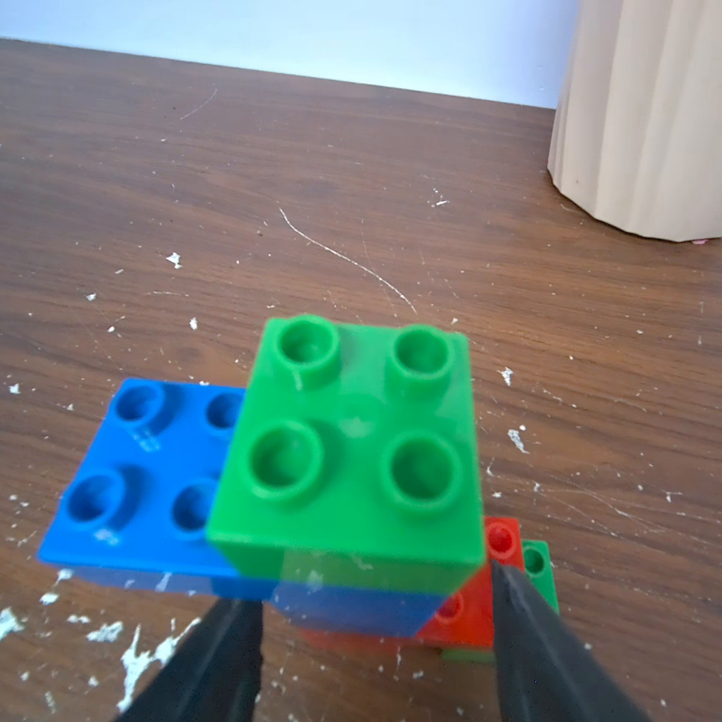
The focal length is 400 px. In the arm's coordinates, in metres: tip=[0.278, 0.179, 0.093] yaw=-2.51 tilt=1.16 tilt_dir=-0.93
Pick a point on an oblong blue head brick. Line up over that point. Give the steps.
Oblong blue head brick: pixel (144, 476)
Going straight down, the gripper lands at: (374, 644)
Gap right in the image ≈ -0.038 m
Gap up in the image ≈ 0.008 m
Image right, in the arm's axes = (cos(yaw), sin(yaw)) = (cos(-2.51), sin(-2.51)) = (-0.807, -0.590)
Image up, in the arm's axes = (-sin(yaw), cos(yaw)) = (0.590, -0.807)
Move = gap right * image right + gap up * image up = -0.038 * (-0.807, -0.590) + 0.008 * (0.590, -0.807) = (0.035, 0.016) m
New position = tip + move = (0.278, 0.179) + (0.035, 0.016) = (0.313, 0.195) m
Distance to move = sqrt(0.035^2 + 0.016^2) = 0.038 m
Lined up already (within 0.02 m)? 0.038 >= 0.02, so no
